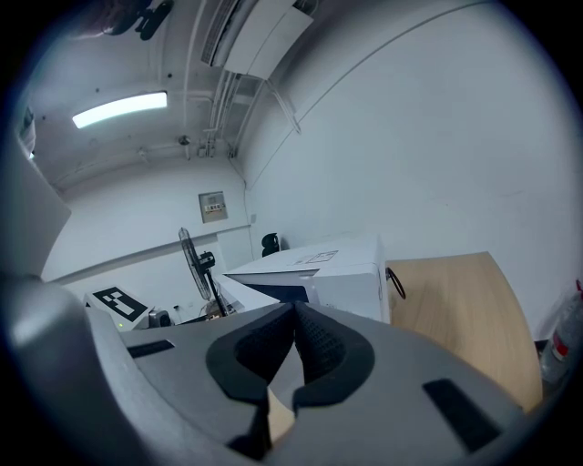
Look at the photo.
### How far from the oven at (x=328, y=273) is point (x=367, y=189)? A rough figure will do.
3 ft

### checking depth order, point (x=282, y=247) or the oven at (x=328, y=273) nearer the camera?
The oven at (x=328, y=273)

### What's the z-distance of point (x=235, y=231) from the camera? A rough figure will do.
9 ft

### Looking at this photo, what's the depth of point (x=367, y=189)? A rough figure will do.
3 ft

